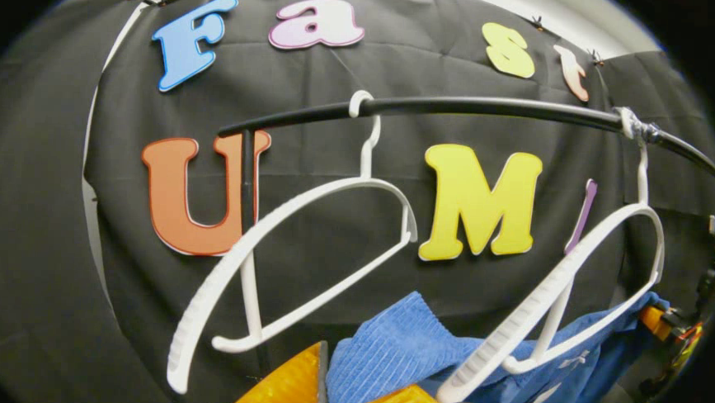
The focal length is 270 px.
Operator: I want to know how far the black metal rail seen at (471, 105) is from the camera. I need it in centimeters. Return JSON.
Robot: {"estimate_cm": 17.7}
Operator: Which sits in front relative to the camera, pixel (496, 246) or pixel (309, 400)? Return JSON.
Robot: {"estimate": "pixel (309, 400)"}
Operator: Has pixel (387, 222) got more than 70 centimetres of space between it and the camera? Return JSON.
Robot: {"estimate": false}
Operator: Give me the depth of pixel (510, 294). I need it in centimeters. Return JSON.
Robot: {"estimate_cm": 58.2}
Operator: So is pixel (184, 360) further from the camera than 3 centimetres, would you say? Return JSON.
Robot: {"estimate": true}
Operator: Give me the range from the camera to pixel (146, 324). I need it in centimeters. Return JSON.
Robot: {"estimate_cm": 44.9}
